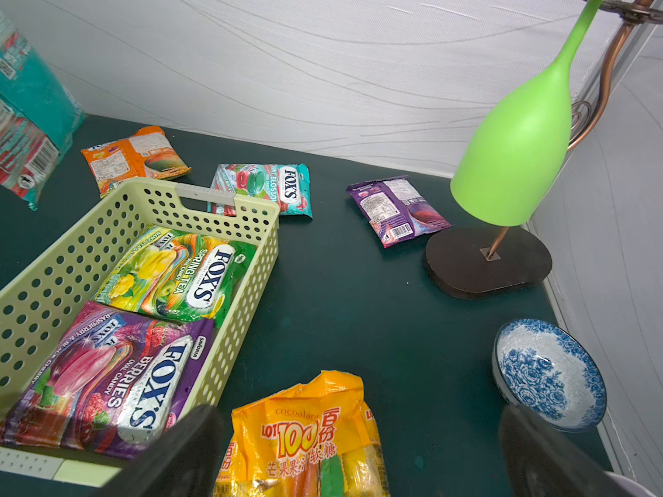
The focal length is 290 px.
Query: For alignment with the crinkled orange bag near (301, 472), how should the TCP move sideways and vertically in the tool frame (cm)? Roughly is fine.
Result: Left: 5 centimeters, then down: 17 centimeters
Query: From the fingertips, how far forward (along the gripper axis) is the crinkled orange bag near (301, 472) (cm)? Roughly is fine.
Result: 8 centimeters
